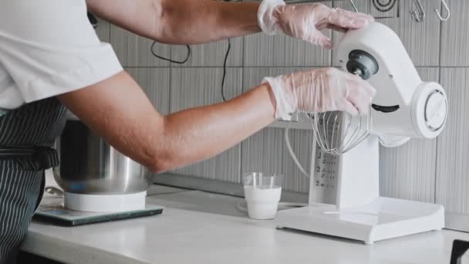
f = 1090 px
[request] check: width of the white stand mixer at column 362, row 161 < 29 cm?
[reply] yes
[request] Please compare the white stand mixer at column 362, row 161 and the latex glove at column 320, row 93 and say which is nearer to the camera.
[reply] Should be the latex glove.
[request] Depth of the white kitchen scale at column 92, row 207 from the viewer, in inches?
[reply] I'd estimate 79.8 in.
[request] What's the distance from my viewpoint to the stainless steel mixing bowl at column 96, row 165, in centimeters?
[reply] 202.5 cm or so.
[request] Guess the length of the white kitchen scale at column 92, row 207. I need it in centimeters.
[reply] I'd put the white kitchen scale at column 92, row 207 at 23.4 cm.
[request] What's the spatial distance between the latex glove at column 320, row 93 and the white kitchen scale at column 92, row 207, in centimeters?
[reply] Around 56.0 cm.
